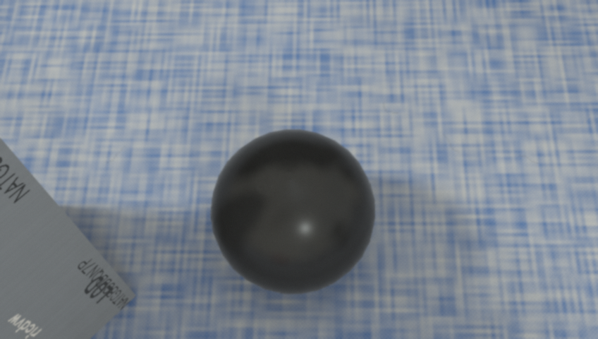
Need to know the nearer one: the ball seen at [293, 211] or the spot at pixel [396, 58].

The ball seen at [293, 211]

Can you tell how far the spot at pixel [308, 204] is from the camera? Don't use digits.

Twenty-six centimetres

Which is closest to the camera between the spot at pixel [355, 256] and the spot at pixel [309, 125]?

The spot at pixel [355, 256]

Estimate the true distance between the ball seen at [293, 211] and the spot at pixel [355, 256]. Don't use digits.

Three centimetres

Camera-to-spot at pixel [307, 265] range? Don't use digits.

Twenty-seven centimetres

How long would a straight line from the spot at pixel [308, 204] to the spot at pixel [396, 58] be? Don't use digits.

Thirteen centimetres

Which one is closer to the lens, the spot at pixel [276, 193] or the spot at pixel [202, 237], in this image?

The spot at pixel [276, 193]

